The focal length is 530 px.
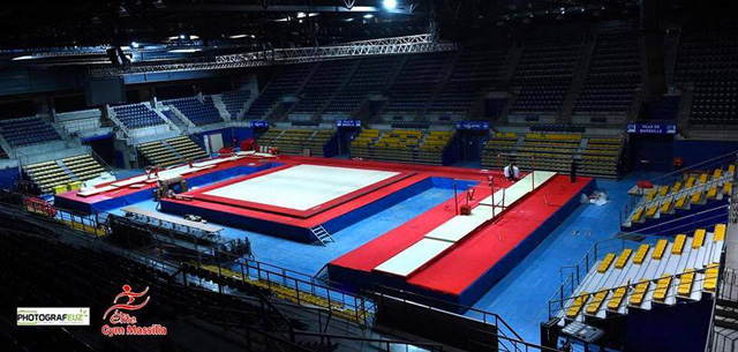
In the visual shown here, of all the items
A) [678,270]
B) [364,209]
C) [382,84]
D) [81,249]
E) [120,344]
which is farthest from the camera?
[382,84]

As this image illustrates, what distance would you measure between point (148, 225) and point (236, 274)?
14.2ft

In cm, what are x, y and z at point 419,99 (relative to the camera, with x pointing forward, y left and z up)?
(3131, -298, 453)

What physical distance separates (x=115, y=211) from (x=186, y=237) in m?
7.40

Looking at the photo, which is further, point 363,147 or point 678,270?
point 363,147

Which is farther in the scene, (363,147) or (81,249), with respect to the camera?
(363,147)

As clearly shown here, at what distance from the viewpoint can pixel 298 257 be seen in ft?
51.1

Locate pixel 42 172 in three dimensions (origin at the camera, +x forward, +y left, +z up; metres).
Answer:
(27.22, 16.90, 0.18)

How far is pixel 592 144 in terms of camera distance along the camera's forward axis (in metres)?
23.4

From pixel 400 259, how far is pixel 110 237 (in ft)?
32.7

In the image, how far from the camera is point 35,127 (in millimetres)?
30031

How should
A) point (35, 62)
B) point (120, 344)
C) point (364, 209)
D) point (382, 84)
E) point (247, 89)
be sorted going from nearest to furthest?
1. point (120, 344)
2. point (364, 209)
3. point (35, 62)
4. point (382, 84)
5. point (247, 89)

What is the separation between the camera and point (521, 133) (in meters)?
26.0

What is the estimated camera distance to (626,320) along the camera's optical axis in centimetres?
983

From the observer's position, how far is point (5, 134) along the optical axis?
28.6 meters

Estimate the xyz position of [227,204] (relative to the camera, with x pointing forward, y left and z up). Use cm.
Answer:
(2003, 537, -110)

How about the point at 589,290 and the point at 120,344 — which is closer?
the point at 120,344

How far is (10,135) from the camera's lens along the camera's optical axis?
94.0 feet

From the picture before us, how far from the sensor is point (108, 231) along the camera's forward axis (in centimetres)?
1773

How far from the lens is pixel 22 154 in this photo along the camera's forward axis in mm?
27531

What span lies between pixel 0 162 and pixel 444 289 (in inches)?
987

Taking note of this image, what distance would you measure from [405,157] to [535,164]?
7.03m

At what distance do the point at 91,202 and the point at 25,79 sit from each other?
1256 cm
